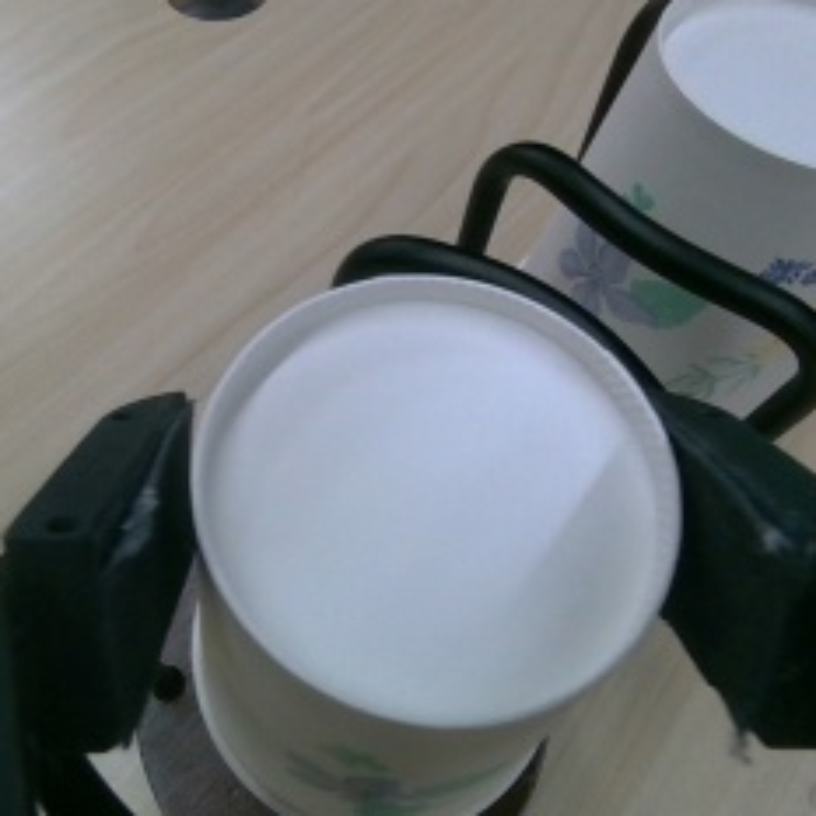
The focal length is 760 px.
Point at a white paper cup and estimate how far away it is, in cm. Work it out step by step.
Pixel: (436, 502)
Opposite edges: (201, 544), (674, 544)
Size in the image = 674 - 201 = 473 px
Real size ≈ 4.9 cm
Distance from the camera = focal length · real size / size in the image = 760 · 4.9 / 473 = 7.9 cm
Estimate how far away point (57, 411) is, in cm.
24.5
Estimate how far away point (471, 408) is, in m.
0.088
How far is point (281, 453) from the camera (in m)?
0.085
